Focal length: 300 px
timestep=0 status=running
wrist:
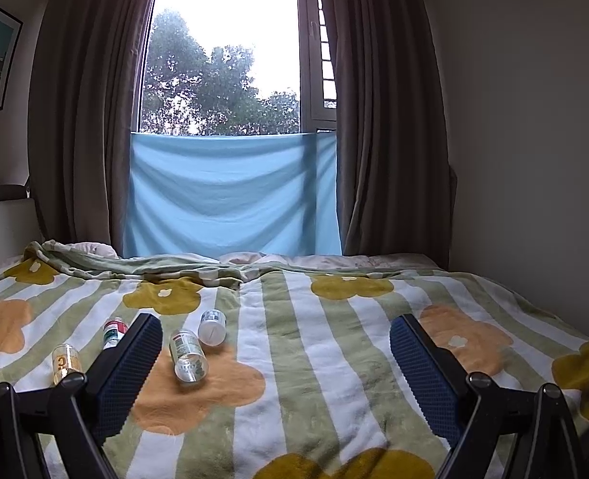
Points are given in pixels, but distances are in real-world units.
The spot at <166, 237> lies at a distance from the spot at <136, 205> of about twenty-two centimetres.
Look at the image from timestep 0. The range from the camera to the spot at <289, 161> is one hundred forty-two centimetres.
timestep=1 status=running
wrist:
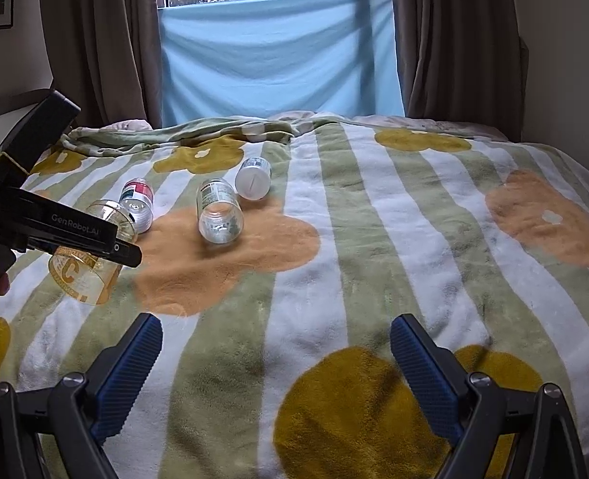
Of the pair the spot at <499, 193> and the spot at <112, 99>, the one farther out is the spot at <112, 99>.
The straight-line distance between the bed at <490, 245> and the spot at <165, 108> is one hundred thirty-one centimetres.
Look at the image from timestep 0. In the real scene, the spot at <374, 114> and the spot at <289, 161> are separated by forty-seven centimetres, point to point.
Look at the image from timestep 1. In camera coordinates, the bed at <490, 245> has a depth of thirty-four centimetres.
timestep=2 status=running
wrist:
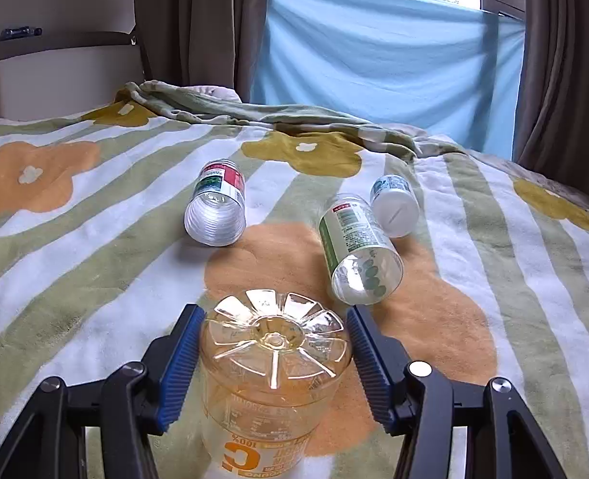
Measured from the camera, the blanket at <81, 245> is twenty-seven centimetres away.
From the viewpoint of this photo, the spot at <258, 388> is nine centimetres away.
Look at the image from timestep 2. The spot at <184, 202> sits thirty-eight centimetres from the camera.
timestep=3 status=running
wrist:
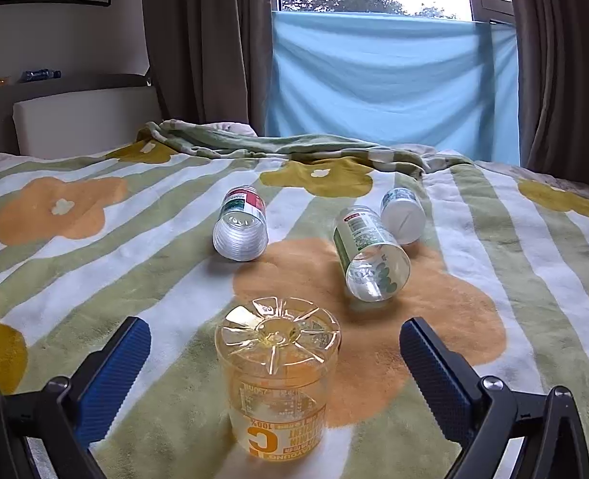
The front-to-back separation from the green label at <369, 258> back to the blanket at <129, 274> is four centimetres.
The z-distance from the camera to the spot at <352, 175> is sixty centimetres.
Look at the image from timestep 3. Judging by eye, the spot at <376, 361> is twenty centimetres from the camera.
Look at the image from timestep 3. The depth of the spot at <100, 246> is thirty-five centimetres.
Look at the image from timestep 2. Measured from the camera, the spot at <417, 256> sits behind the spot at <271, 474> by twenty centimetres.
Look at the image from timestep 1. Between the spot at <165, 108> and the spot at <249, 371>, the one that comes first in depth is the spot at <249, 371>.
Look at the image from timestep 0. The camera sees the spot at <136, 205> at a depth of one hundred twenty-seven centimetres.
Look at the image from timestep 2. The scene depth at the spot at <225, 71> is ninety centimetres.
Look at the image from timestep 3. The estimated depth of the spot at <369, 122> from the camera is one hundred seven centimetres.
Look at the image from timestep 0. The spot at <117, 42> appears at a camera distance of ninety-eight centimetres.
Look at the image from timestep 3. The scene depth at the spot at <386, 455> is thirteen centimetres.
